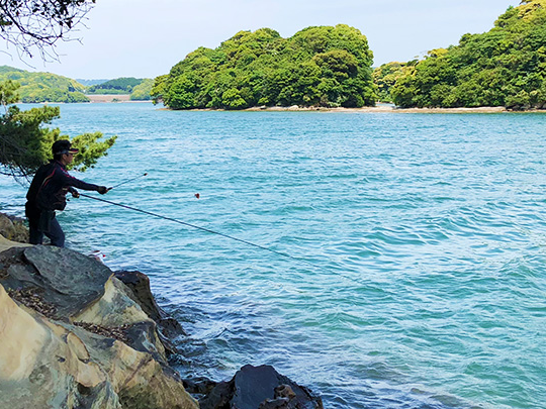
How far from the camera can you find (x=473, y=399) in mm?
8094

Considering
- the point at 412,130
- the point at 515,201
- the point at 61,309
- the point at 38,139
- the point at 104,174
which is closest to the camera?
the point at 61,309

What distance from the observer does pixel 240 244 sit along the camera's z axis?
16.1 m

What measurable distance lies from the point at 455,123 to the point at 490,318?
60.0 meters

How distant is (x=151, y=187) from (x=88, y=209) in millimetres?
5667

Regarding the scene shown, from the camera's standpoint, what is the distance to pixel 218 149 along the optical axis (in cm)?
4397

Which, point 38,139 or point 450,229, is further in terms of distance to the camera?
point 450,229

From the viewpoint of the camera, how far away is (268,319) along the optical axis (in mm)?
10602

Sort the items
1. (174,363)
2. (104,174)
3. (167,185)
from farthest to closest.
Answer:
(104,174) → (167,185) → (174,363)

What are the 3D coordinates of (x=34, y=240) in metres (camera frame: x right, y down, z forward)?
(-3.55, 0.54, 9.44)

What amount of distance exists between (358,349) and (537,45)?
252 feet

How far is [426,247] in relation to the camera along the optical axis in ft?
52.1

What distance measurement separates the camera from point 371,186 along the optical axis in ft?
87.2

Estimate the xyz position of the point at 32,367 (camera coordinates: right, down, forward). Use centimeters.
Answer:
(-151, 102, 403)

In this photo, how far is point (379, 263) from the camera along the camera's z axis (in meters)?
14.5

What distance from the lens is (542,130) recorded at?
53361 mm

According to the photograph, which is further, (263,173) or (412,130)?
(412,130)

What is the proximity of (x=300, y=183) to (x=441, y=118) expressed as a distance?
2173 inches

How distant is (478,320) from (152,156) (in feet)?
109

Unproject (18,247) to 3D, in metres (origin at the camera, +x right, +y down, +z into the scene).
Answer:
(-2.85, 0.49, 7.09)

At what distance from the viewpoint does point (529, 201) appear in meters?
22.0

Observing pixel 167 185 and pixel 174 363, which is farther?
pixel 167 185

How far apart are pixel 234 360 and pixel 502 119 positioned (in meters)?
67.8
